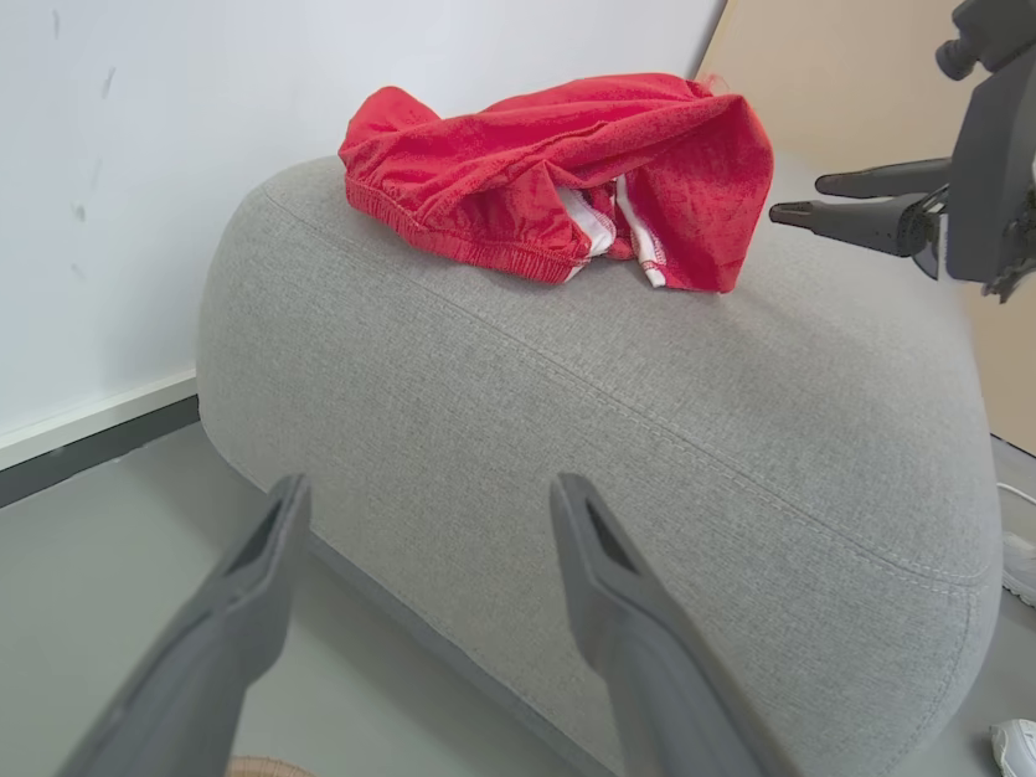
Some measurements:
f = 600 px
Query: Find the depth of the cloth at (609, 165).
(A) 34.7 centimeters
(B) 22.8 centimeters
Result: (A) 34.7 centimeters
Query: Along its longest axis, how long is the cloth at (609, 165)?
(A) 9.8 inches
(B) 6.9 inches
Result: (A) 9.8 inches
